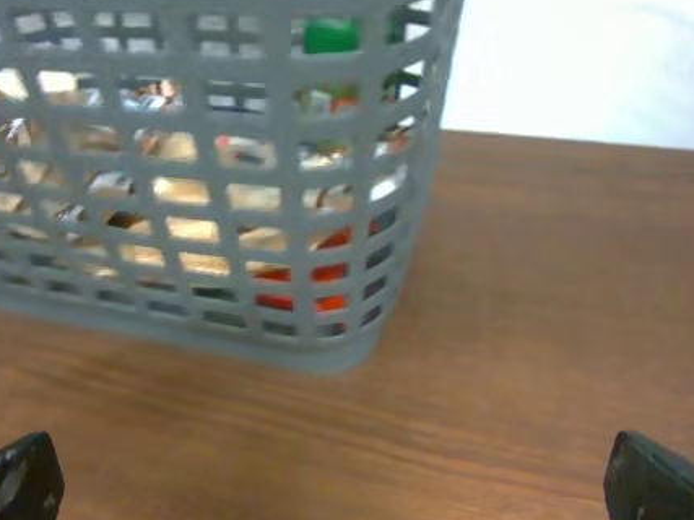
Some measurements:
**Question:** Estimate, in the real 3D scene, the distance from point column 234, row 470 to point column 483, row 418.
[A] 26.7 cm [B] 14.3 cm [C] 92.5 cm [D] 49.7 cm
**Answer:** B

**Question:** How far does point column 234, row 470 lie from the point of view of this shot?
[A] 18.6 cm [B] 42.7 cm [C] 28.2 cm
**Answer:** C

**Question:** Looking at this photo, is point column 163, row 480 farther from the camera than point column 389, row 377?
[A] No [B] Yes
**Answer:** A

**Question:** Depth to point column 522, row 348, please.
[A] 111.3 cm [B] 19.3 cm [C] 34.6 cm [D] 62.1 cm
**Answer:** C

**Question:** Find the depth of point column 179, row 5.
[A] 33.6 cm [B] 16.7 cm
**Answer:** B

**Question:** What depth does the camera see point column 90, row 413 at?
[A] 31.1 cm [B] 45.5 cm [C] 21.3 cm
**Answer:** A

